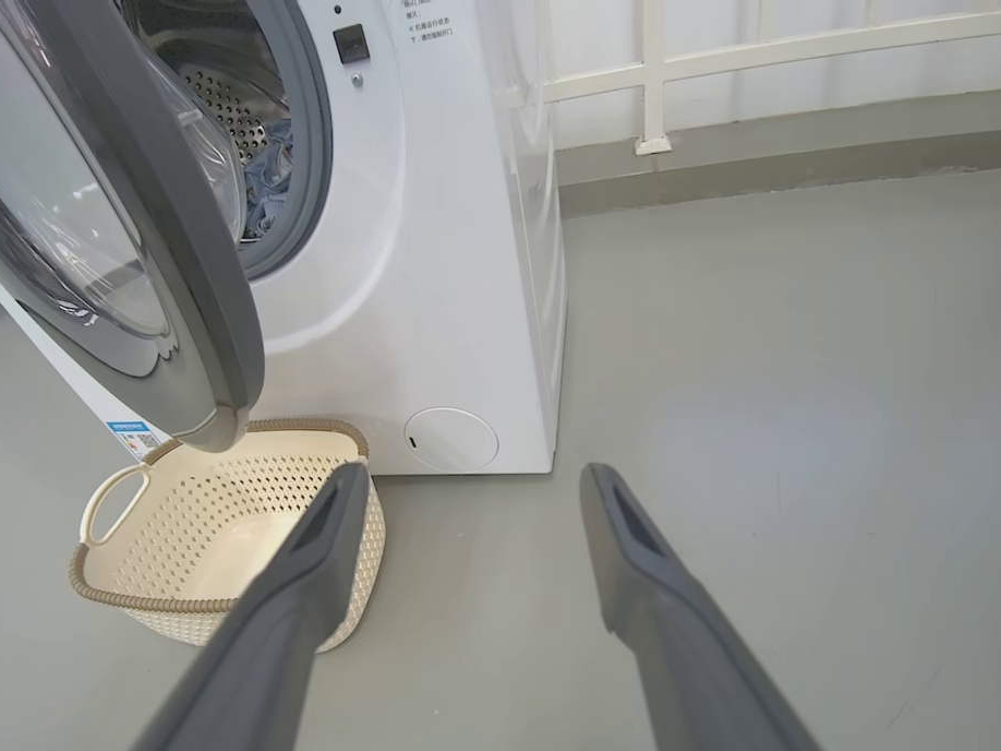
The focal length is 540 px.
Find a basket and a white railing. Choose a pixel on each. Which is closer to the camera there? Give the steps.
Basket: at (212, 514), depth ≈ 65.4 cm
White railing: at (643, 74), depth ≈ 100.9 cm
Depths: 65.4 < 100.9
Closer: basket
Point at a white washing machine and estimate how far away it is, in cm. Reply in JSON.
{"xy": [91, 127], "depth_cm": 20.3}
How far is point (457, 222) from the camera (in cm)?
42.2
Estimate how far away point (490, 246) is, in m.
0.430
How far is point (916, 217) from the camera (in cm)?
88.9
